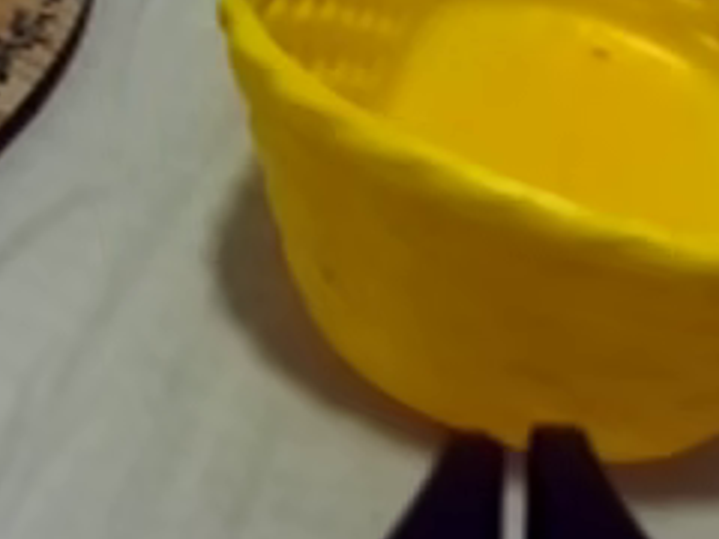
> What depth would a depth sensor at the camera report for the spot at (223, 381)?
30.6 cm
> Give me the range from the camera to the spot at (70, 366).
30.2 cm
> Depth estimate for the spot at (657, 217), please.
36.4 cm
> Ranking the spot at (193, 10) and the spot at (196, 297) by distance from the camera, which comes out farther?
the spot at (193, 10)
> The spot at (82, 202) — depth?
33.7 cm
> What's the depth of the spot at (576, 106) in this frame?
39.2 cm
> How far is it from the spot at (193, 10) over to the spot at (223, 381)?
15.4 cm
